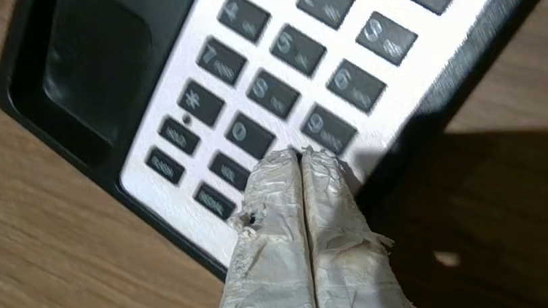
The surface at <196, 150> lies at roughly 0.139 m from the camera.
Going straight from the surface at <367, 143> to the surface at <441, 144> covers 0.034 m.
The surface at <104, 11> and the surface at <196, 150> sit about 0.061 m from each other.
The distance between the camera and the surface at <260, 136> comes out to 0.132 m.
